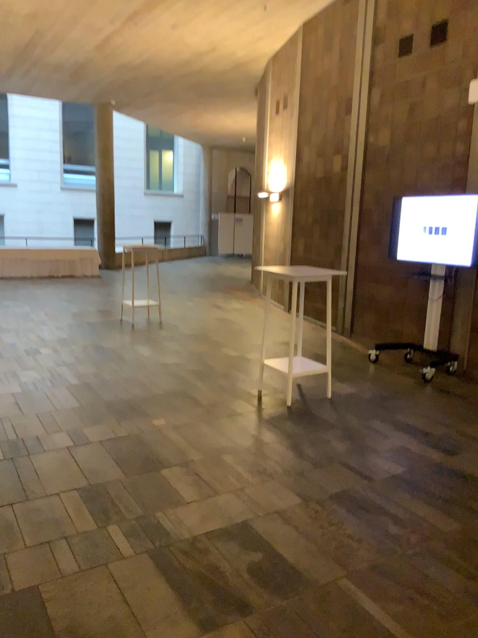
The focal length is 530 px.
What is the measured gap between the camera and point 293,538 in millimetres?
2643

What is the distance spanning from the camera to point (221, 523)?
2748 millimetres

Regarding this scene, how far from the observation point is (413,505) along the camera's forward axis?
9.74ft

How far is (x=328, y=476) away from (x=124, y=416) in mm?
1718

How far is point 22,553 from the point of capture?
2469 mm

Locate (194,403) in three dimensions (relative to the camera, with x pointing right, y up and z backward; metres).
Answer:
(-0.38, -0.78, -4.49)

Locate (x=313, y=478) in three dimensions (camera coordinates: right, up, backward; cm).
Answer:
(47, -103, -326)

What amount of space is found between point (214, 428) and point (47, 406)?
1409 millimetres

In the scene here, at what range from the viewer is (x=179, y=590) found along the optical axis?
2248 millimetres

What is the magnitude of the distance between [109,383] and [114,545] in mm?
2472

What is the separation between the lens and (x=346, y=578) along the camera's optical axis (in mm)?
2369

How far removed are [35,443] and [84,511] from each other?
38.8 inches

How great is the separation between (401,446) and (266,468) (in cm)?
105

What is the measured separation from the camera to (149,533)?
2.64 m

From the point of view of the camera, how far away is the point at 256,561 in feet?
8.07

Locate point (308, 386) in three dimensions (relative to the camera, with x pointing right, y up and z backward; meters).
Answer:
(0.65, -0.68, -4.82)

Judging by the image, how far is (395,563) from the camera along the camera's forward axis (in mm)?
2473
